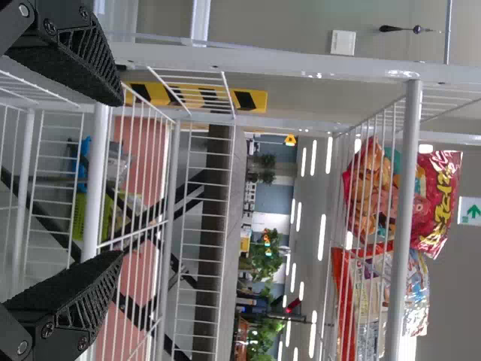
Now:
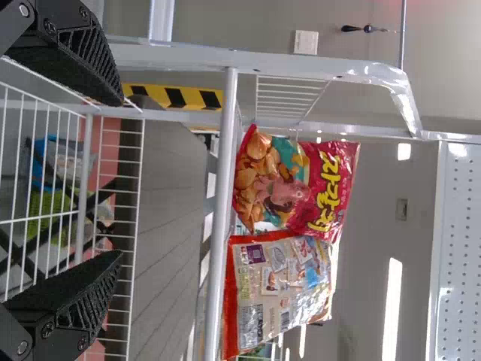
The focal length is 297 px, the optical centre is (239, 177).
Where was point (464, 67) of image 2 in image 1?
out of view
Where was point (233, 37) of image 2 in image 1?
[267, 37]
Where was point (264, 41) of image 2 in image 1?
[299, 42]
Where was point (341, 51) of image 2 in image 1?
[379, 52]
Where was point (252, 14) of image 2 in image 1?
[286, 14]
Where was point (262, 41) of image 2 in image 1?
[296, 42]
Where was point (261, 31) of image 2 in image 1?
[296, 31]
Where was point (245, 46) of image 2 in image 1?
[278, 46]
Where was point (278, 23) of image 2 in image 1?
[313, 23]
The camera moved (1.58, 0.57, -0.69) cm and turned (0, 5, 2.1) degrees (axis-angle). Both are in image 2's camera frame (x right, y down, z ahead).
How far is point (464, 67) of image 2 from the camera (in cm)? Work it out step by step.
In image 1: out of view, so can't triangulate
Depth by eye ≈ 145.4 cm
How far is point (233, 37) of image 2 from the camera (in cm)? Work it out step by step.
In image 1: (267, 37)
Lens distortion: small
Corrected for the turn = (267, 37) rotated by (0, -5, -2.1) degrees = (236, 37)
Parallax in x = 236 − 233 = 3 px, too small to triangulate
Depth by eye ≈ 154.0 cm
